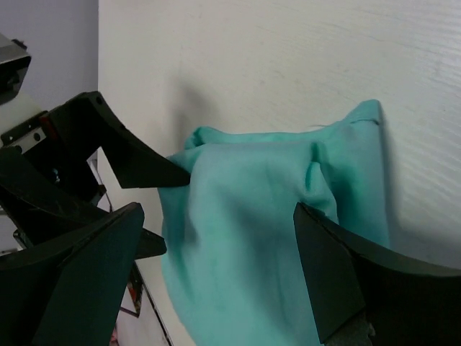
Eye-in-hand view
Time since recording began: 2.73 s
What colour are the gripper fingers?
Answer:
Black
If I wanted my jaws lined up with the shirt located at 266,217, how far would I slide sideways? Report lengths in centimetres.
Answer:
Right by 2.9 centimeters.
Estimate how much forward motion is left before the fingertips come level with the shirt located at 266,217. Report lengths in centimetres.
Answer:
Approximately 1.4 centimeters.
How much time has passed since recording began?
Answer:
2.73 s have passed since recording began.
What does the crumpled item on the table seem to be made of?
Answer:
It seems to be made of soft fabric.
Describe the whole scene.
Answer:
A crumpled teal cloth lies on a pale, smooth surface. Dark gripper fingers reach in from the left and from the lower right, close to the cloth. The left edge of the view shows part of another gripper or arm and a dim background beyond the surface.
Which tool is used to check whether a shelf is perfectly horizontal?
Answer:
A spirit level
